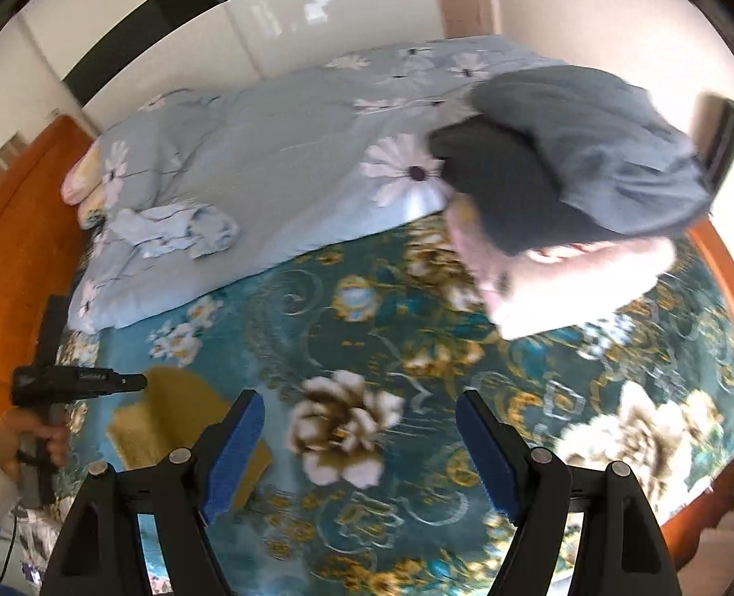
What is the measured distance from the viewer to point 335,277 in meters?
0.49

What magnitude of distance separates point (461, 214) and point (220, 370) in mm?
453

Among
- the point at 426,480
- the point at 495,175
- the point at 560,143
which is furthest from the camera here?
the point at 426,480

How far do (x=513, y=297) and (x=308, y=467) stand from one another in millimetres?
332

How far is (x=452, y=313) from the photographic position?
40.9 cm

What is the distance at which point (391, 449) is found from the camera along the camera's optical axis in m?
0.34

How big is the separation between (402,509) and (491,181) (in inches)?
14.36

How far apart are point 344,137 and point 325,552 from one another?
756 millimetres

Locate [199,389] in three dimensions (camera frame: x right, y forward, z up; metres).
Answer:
(-0.290, 0.455, -0.157)

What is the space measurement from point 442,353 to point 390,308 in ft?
0.33

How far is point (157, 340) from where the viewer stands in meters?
0.56

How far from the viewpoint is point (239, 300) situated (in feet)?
1.75

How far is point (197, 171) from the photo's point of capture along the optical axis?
763 millimetres

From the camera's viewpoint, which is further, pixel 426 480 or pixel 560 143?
pixel 426 480

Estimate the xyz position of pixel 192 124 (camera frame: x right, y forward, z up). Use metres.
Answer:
(-0.676, 0.913, 0.693)

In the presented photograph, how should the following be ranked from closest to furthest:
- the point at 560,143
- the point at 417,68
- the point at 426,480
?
1. the point at 560,143
2. the point at 426,480
3. the point at 417,68

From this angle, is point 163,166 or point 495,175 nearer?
point 495,175

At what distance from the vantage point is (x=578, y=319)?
0.34 m

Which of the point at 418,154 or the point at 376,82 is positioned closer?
the point at 418,154

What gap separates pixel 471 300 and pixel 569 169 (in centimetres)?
24.7

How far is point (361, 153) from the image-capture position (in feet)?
1.83

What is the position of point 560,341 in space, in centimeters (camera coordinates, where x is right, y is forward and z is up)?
(25.9, 34.6, -5.5)

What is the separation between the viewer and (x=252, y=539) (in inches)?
12.35
